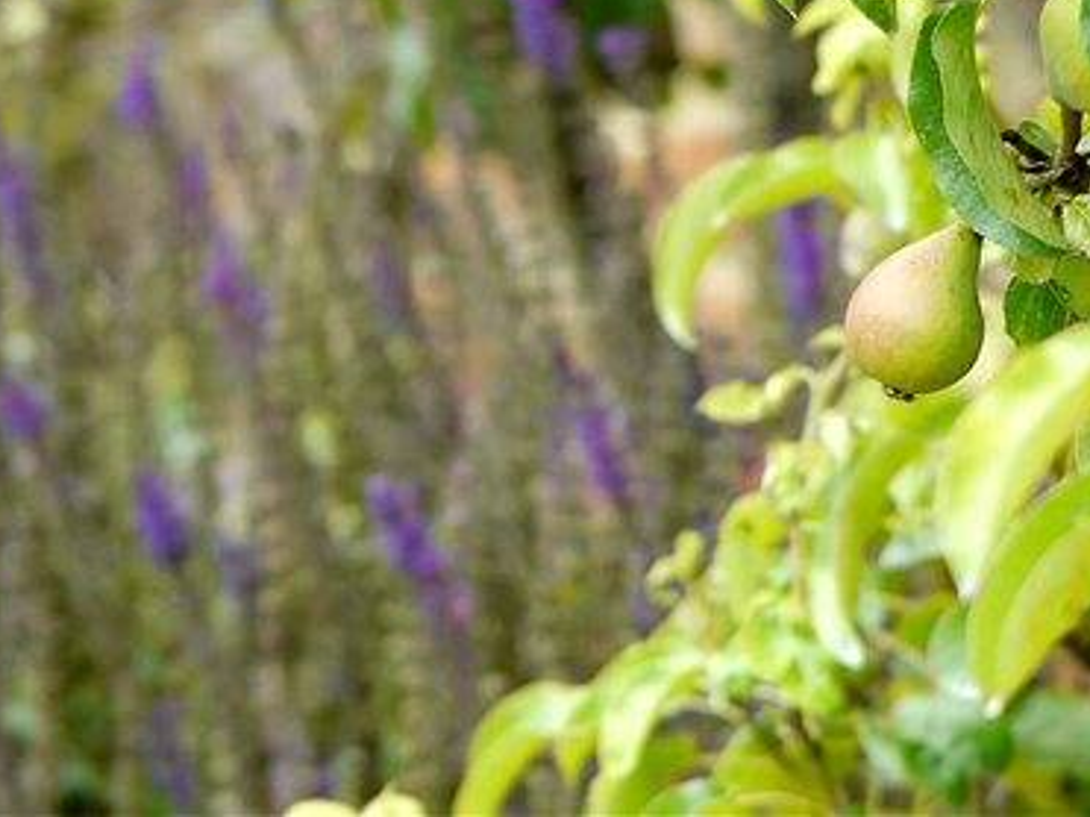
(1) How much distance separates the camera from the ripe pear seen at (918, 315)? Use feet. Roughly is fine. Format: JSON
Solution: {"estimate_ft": 4}
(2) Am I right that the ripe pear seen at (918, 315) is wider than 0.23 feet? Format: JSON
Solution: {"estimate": false}
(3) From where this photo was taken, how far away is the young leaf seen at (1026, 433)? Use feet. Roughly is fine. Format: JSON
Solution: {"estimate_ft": 4}
